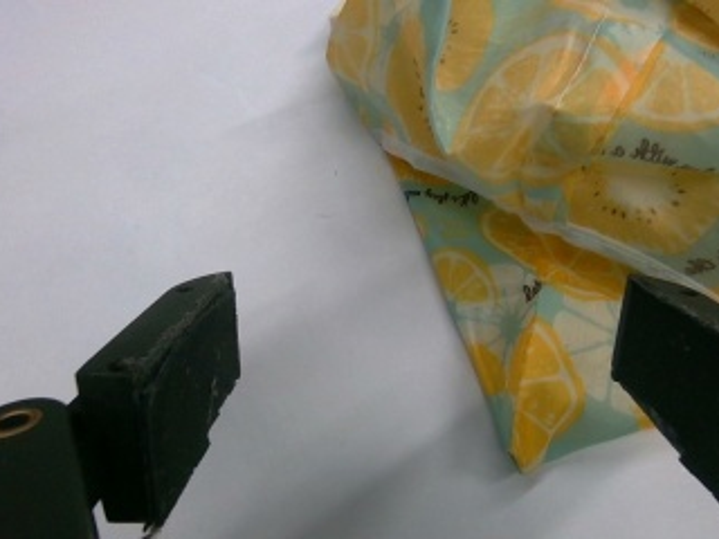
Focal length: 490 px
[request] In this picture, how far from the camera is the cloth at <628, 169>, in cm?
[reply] Approximately 12.5 centimetres
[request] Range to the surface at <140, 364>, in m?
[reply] Approximately 0.067 metres
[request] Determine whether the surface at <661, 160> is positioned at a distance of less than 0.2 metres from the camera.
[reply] Yes
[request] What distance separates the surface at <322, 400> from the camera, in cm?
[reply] Approximately 15.6 centimetres
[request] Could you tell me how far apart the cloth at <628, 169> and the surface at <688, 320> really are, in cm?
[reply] Approximately 6.3 centimetres
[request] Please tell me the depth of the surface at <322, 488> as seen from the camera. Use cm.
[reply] Approximately 14.2 centimetres
